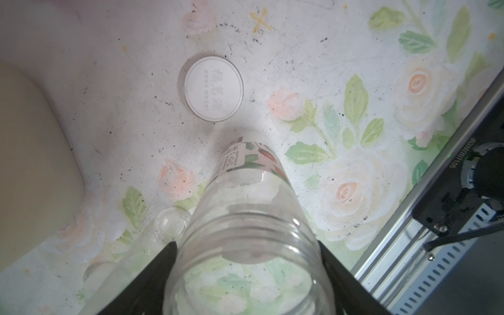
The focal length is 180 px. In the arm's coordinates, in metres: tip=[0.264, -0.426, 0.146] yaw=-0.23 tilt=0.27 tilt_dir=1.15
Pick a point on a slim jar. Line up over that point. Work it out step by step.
Slim jar: pixel (172, 226)
Where the gripper would land: (241, 171)
Offset right in the image ≈ -0.091 m
Offset up in the image ≈ -0.068 m
Image right, in the arm's axes = (cos(yaw), sin(yaw)) = (cos(-0.23), sin(-0.23)) = (0.974, -0.228)
Image up, in the arm's axes = (-sin(yaw), cos(yaw)) = (0.228, 0.974)
Move = offset right × image right + offset up × image up = -0.091 × (0.974, -0.228) + (-0.068) × (0.228, 0.974) = (-0.104, -0.045) m
New position = tip + move = (0.264, -0.426) + (-0.104, -0.045) = (0.160, -0.471) m
Distance to move = √((-0.104)² + (-0.045)²) = 0.113 m
Lined up already (within 0.02 m)? 0.113 ≥ 0.02, so no
